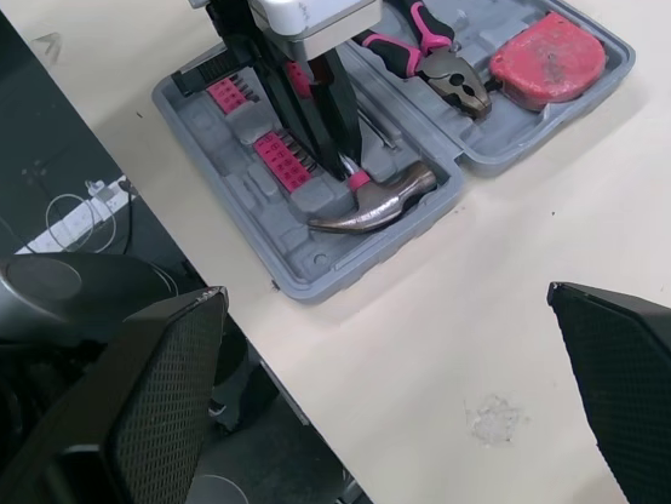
farther from camera: the surface at [664, 320] or the surface at [664, 7]?
=> the surface at [664, 7]
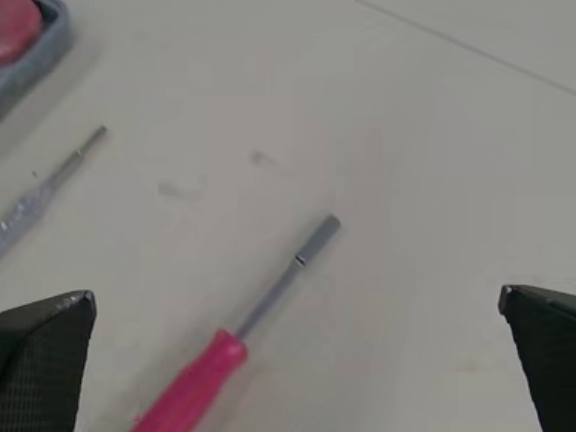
farther from camera: the surface at [187, 405] or the surface at [342, 28]?
=> the surface at [342, 28]
